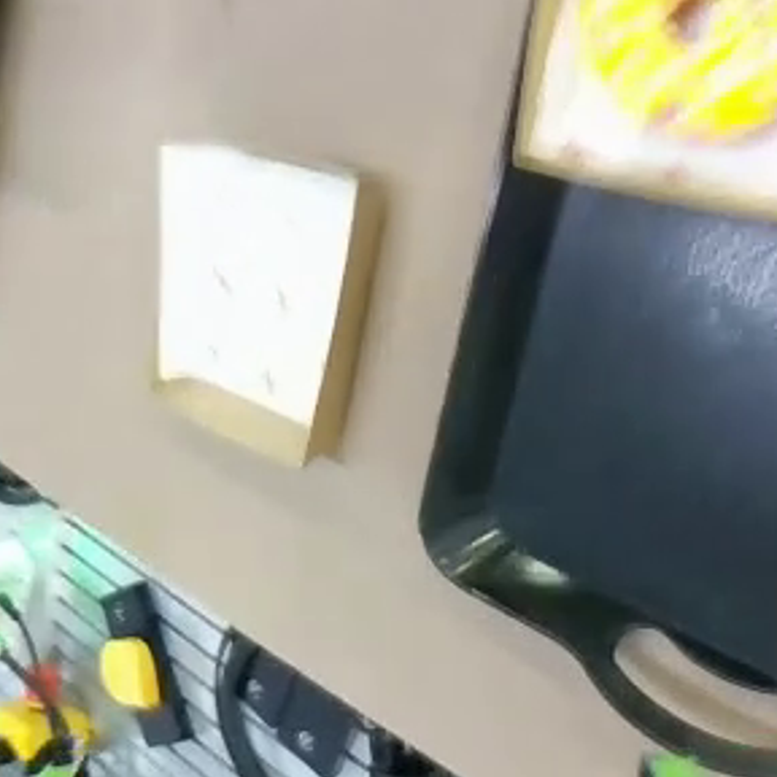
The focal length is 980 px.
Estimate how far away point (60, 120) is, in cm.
61.2
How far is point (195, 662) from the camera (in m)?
0.835
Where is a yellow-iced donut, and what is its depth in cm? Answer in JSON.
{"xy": [708, 9], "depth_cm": 29.1}
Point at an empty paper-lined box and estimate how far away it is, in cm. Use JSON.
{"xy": [263, 290], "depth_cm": 49.5}
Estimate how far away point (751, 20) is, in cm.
28.2
